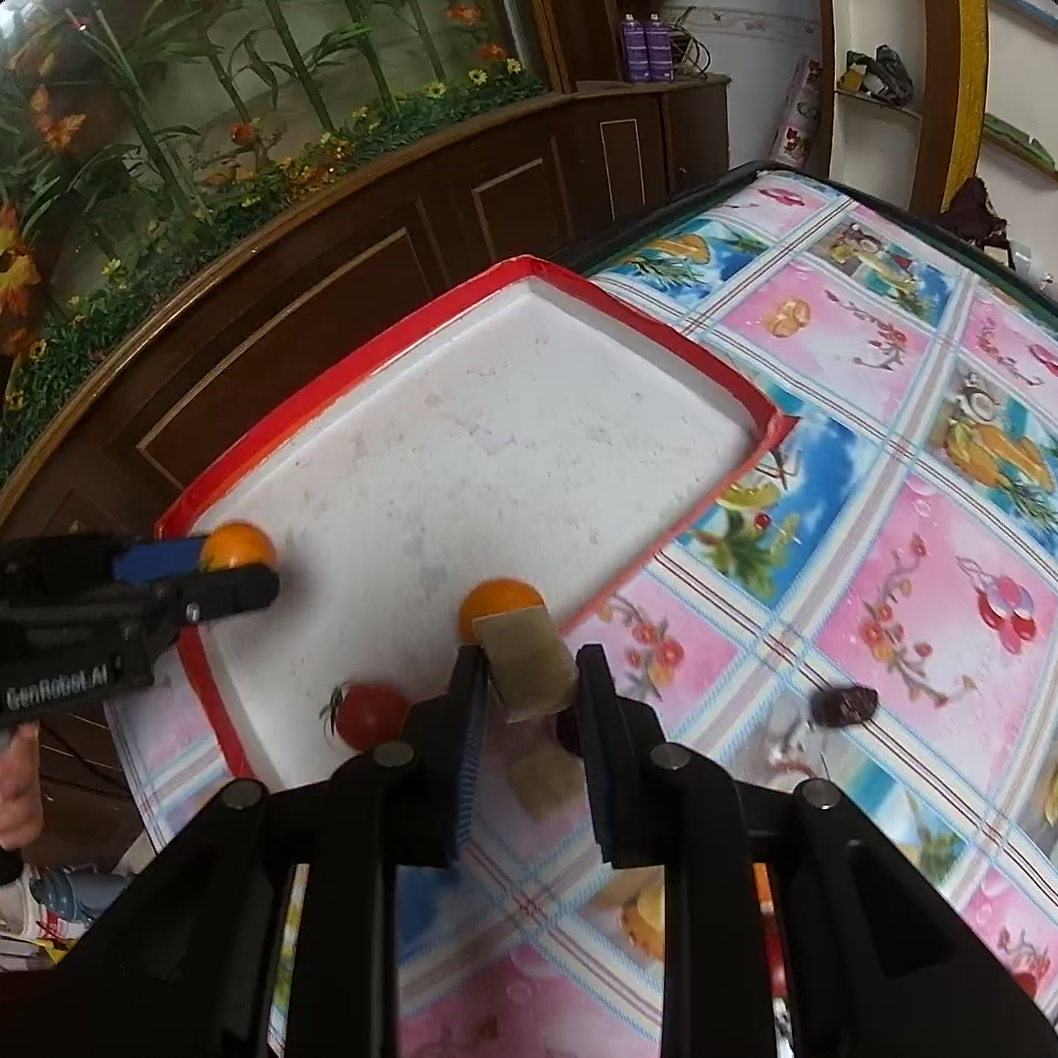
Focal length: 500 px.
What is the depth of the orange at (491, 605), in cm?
19.1
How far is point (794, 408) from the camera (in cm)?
24.1
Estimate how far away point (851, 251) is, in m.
0.307
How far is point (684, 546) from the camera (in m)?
0.216
